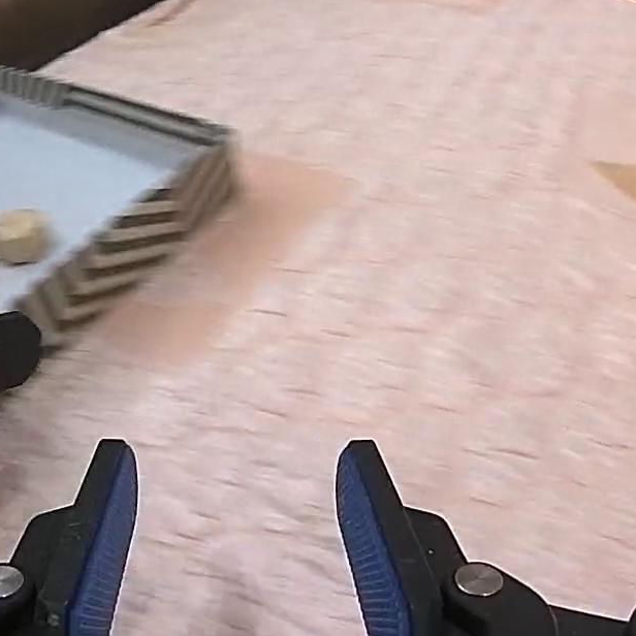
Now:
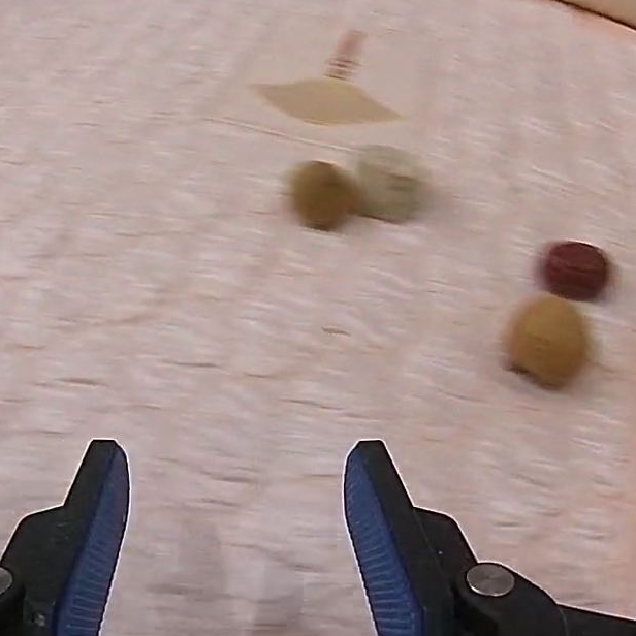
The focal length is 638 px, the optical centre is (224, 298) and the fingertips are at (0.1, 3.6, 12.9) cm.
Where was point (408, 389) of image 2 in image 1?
out of view
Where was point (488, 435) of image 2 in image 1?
out of view
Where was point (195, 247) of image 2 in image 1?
[588, 325]
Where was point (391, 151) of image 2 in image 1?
out of view
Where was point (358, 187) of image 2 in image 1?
out of view
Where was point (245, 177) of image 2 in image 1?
[613, 258]
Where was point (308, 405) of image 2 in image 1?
out of view
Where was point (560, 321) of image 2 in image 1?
out of view
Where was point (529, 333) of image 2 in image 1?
out of view
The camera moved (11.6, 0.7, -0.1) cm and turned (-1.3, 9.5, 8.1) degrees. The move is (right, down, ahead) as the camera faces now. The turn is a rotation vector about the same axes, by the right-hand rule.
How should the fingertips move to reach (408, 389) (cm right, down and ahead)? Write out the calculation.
In image 1: out of view, so can't triangulate
Estimated depth: about 19.0 cm
Right of the camera: about 5.7 cm
Down from the camera: about 2.8 cm
Offset = (right, down, depth) - fingertips = (5.7, 2.8, 19.0) - (0.1, 3.6, 12.9) = (5.6, -0.8, 6.1) cm
Between the fingers? no
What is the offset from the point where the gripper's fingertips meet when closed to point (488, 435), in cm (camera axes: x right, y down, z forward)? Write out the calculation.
In image 1: out of view, so can't triangulate
Estimated depth: about 17.5 cm
Right of the camera: about 7.9 cm
Down from the camera: about 4.1 cm
Offset = (right, down, depth) - fingertips = (7.9, 4.1, 17.5) - (0.1, 3.6, 12.9) = (7.8, 0.5, 4.6) cm
Between the fingers? no
